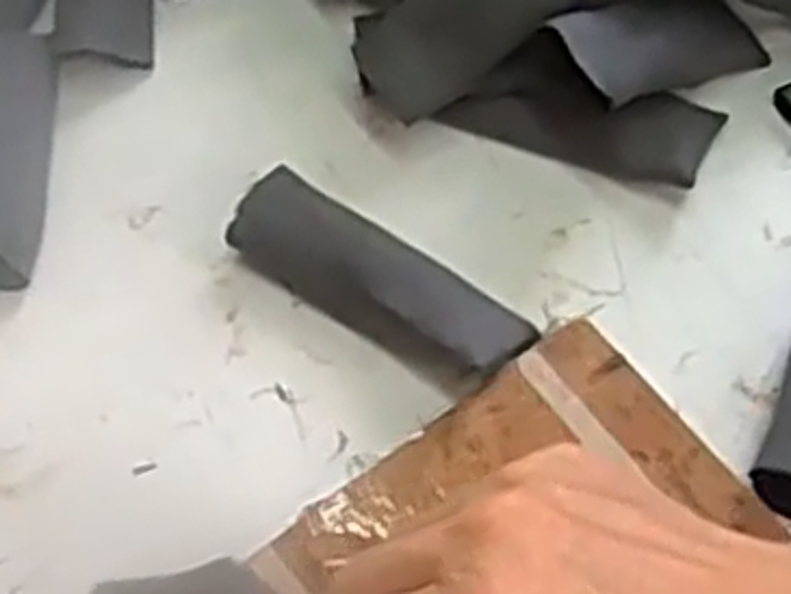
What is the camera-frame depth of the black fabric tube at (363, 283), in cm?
46.2
